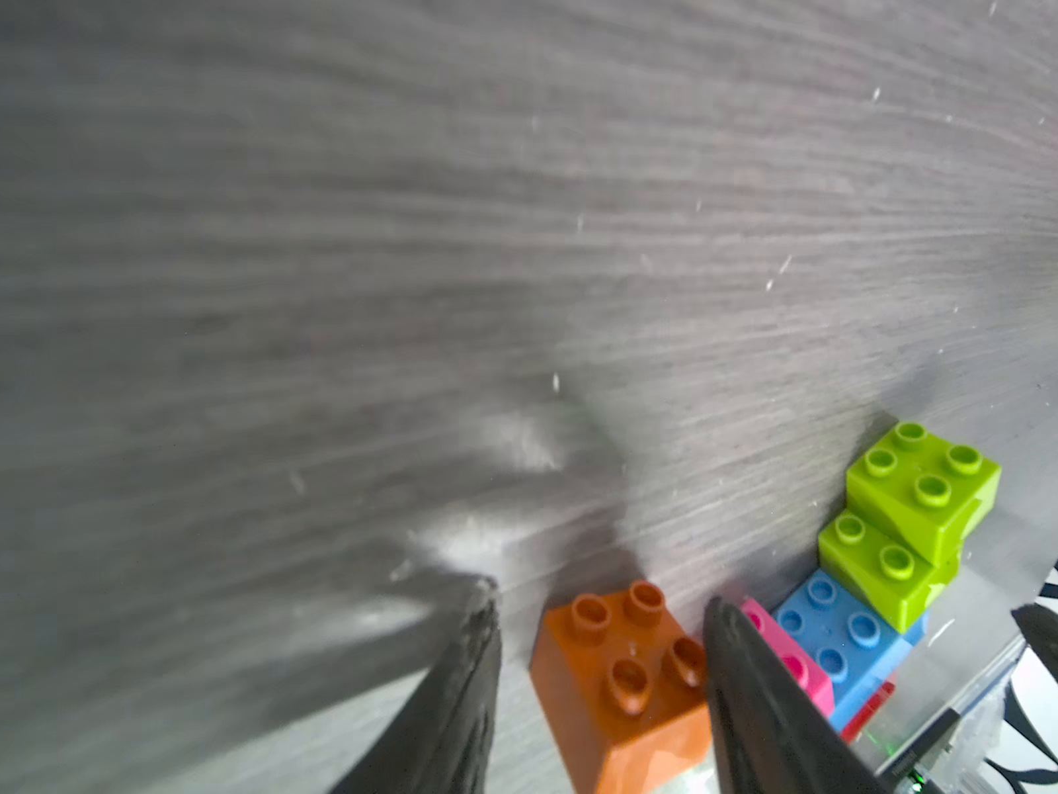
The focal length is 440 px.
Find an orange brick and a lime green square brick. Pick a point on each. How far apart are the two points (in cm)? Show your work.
Orange brick: at (618, 665), depth ≈ 8.9 cm
Lime green square brick: at (923, 484), depth ≈ 13.8 cm
Offset across the image ≈ 10.0 cm
Depth offset = 13.8 - 8.9 = 4.9 cm
Straight-line distance = √(offset across the image² + depth offset²) = √(10.0² + 4.9²) = 11.1 cm
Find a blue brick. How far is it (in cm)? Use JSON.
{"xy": [826, 618], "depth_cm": 15.4}
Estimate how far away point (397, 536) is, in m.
0.077
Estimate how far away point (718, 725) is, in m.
0.088
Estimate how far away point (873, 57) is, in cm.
9.0
